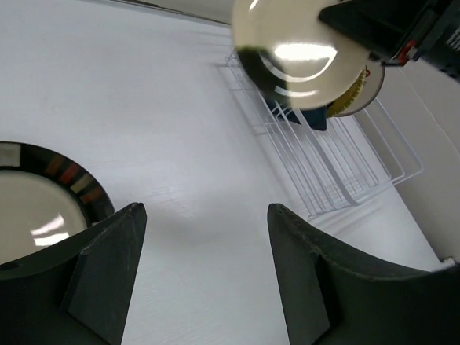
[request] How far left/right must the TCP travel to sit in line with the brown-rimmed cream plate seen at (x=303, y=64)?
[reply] right by 91 millimeters
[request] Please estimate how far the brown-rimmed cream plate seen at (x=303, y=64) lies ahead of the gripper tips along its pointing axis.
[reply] 190 millimeters
